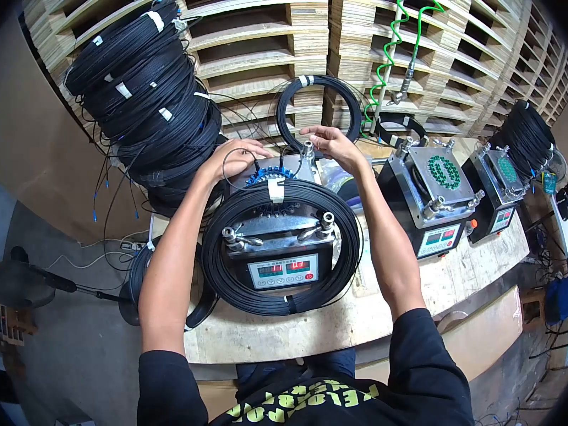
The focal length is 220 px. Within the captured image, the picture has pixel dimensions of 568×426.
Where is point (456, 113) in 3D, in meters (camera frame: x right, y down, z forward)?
(0.979, -0.564, 0.843)

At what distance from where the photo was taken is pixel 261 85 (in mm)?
710

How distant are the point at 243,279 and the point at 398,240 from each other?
33.8 cm

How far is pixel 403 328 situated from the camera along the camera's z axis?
0.812 ft

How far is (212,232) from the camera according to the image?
373 millimetres

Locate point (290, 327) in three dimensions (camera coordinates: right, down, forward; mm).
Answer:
(20, 319, 547)

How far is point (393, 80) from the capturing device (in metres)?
0.731

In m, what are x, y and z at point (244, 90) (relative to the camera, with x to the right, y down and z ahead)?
(-0.143, -0.455, 0.704)

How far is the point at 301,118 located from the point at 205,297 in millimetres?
768

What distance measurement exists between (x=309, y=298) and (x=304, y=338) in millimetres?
171

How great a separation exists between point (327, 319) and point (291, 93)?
74.0cm

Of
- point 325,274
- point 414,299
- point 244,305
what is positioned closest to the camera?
point 414,299

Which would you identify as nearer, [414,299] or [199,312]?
[414,299]

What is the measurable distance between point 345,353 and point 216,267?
0.495m

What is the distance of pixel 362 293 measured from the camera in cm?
58.1

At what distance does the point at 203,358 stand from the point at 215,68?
0.914 metres

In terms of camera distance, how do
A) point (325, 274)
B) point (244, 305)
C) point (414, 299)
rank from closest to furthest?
point (414, 299)
point (244, 305)
point (325, 274)

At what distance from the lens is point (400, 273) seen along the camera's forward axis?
315 millimetres

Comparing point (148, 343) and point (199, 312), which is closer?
point (148, 343)

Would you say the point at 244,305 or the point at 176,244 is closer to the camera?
the point at 176,244

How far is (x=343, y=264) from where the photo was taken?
430mm

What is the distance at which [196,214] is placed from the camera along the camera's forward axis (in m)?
0.332

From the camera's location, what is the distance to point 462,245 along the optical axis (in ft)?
2.064
